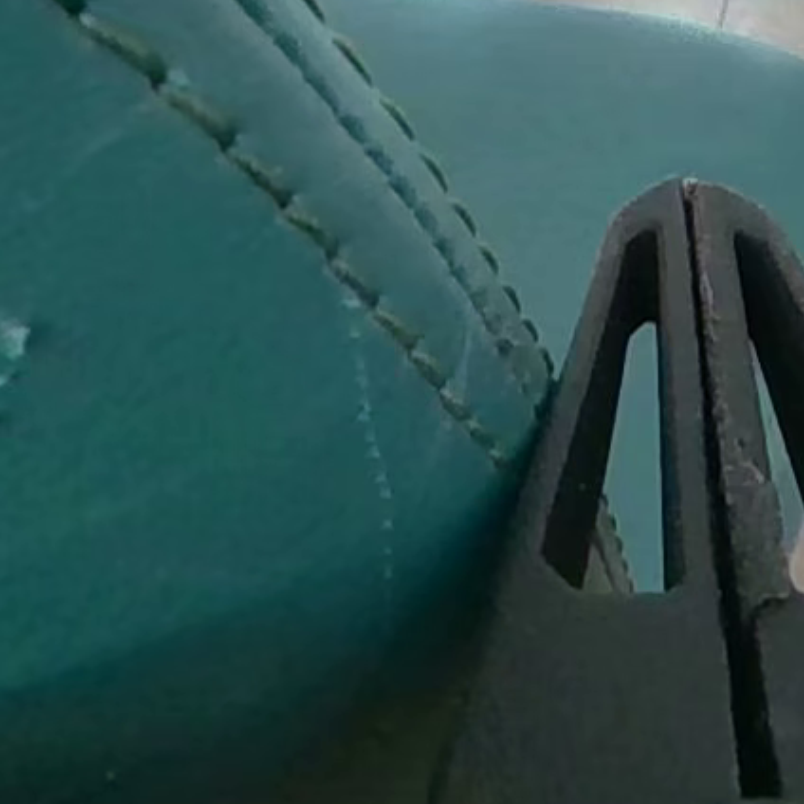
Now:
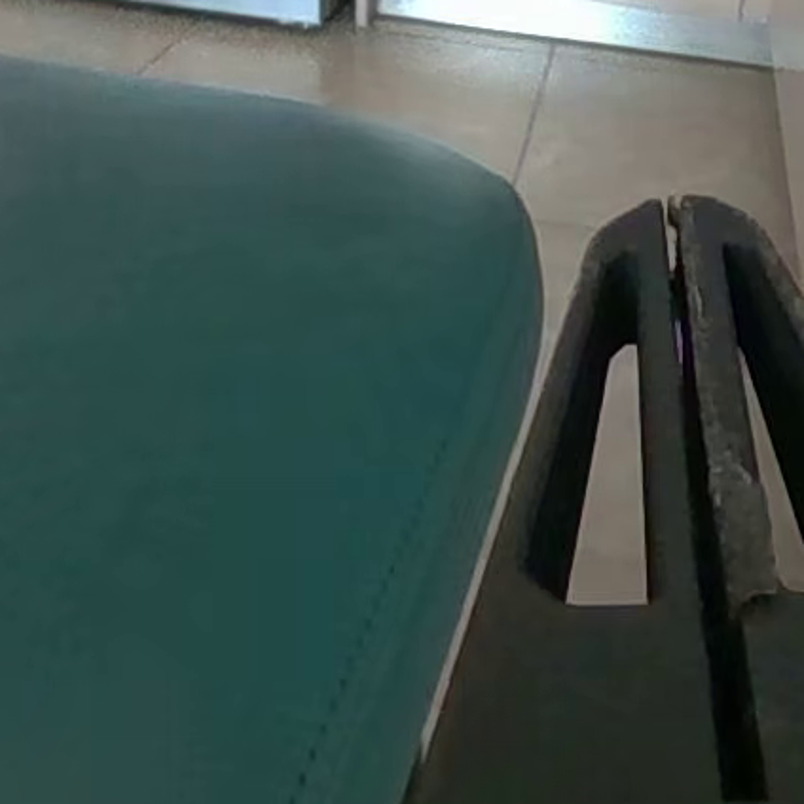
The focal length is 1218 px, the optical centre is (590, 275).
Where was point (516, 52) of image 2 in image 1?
out of view
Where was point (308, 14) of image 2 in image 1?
out of view
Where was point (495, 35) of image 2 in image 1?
out of view
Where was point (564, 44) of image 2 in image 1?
out of view
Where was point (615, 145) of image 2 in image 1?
out of view
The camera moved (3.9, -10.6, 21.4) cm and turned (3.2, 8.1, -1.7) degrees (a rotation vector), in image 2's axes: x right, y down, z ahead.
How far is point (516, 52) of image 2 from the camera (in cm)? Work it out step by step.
Same point in image 1: out of view, so can't triangulate
Depth ≈ 209.0 cm
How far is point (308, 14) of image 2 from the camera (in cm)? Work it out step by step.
Same point in image 1: out of view, so can't triangulate
Depth ≈ 210.0 cm
